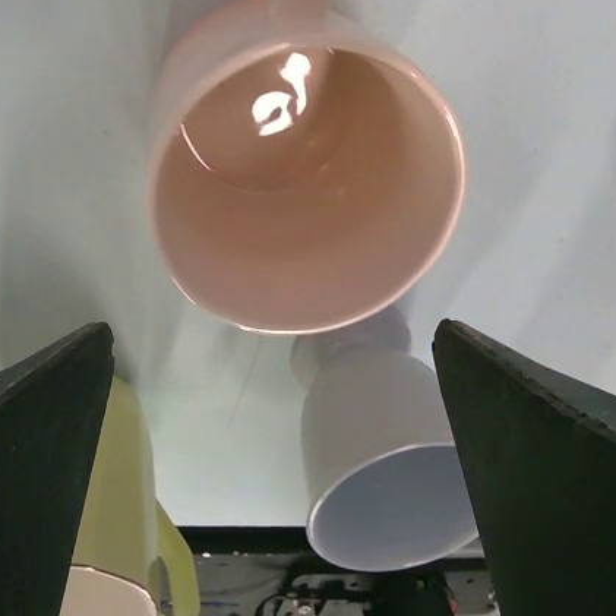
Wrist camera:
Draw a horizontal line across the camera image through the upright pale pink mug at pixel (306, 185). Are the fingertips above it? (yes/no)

no

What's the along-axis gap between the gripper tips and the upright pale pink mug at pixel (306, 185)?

9.4 centimeters

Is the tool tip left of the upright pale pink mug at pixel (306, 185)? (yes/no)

yes

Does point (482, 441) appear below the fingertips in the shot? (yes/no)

yes

